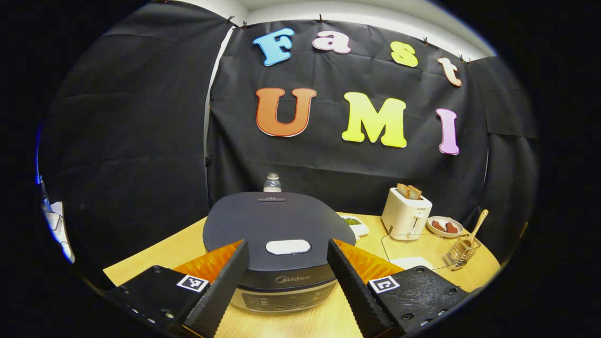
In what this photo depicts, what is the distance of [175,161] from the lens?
25.50 inches

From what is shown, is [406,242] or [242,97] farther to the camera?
[242,97]

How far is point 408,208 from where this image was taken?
42.1cm

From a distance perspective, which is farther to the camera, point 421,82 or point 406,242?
point 421,82

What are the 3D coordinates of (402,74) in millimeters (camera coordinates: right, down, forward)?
(566, -591, 656)

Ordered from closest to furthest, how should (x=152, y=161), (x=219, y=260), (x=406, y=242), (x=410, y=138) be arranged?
(x=219, y=260) → (x=406, y=242) → (x=152, y=161) → (x=410, y=138)

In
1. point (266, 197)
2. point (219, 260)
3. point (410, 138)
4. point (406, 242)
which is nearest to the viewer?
point (219, 260)

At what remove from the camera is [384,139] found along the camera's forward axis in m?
0.72

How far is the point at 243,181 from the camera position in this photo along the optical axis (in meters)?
0.83

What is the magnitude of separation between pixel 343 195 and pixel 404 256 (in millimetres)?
458

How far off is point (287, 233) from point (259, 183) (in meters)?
0.64

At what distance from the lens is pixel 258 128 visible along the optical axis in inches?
30.77

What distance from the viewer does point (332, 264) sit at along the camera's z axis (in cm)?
12.3

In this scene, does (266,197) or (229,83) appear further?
(229,83)

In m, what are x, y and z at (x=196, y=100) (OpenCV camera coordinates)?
(-0.535, -0.408, 0.682)

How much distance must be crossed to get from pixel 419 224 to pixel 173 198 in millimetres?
1024

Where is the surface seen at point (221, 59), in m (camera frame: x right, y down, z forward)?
(-0.476, -0.769, 0.740)

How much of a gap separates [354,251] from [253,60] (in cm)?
104.8

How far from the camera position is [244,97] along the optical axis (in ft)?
2.53

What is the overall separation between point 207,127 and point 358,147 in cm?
79.3

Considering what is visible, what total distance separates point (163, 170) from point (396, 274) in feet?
2.84

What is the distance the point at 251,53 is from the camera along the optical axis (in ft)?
2.44

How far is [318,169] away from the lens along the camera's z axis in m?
0.78
